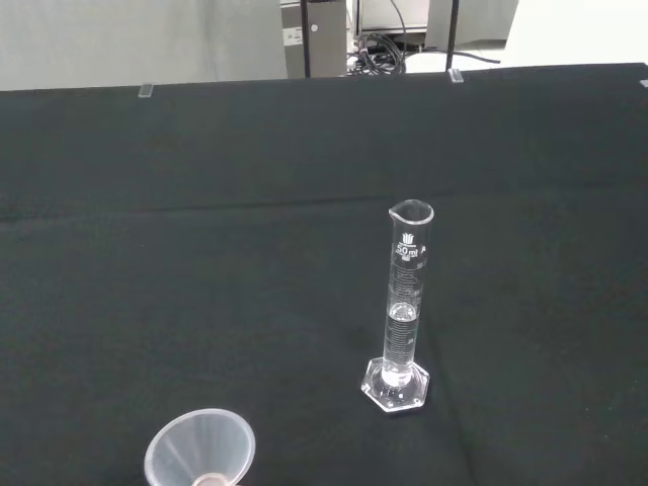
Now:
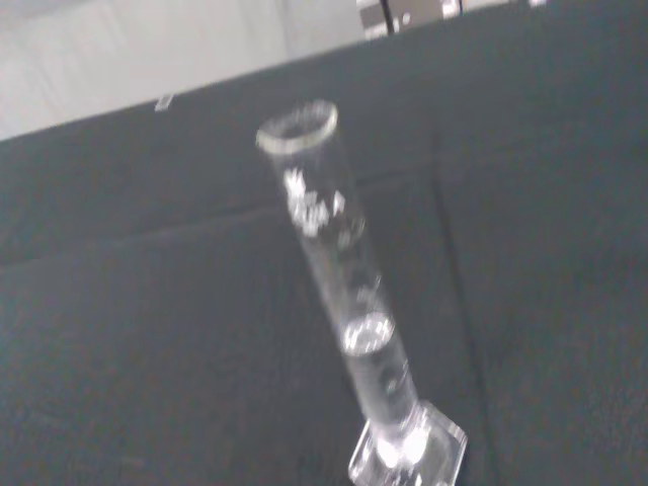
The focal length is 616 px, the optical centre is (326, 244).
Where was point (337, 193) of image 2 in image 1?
[425, 243]
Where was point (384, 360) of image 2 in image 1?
[412, 326]
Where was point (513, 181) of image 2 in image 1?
[447, 217]
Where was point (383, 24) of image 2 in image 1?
[294, 25]
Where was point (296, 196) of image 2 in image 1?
[405, 242]
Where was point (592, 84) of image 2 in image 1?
[495, 154]
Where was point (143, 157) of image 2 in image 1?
[141, 142]
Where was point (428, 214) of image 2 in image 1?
[392, 231]
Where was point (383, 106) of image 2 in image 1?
[347, 138]
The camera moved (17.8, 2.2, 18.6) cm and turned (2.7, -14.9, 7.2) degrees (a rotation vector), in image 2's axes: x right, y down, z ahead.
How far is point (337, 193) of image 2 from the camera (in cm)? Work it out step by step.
Same point in image 1: (425, 243)
Lens distortion: small
Without the rotation = (425, 243) rotated by (-2.7, 14.9, -7.2) degrees = (601, 249)
Parallax in x = 601 - 337 = 264 px
Pixels from centre = 601 - 326 = 275 px
Depth = (focal length * move right - pixels from centre * move ahead) / parallax = (616 * 17.8 - 275 * 18.6) / 264 = (10964.8 - 5115) / 264 = 5849.8 / 264 = 22.2 cm
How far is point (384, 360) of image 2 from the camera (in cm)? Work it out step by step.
Same point in image 1: (412, 326)
Lens distortion: small
Without the rotation = (412, 326) rotated by (-2.7, 14.9, -7.2) degrees = (599, 340)
Parallax in x = 599 - 384 = 215 px
Pixels from centre = 599 - 326 = 273 px
Depth = (focal length * move right - pixels from centre * move ahead) / parallax = (616 * 17.8 - 273 * 18.6) / 215 = (10964.8 - 5077.8) / 215 = 5887 / 215 = 27.4 cm
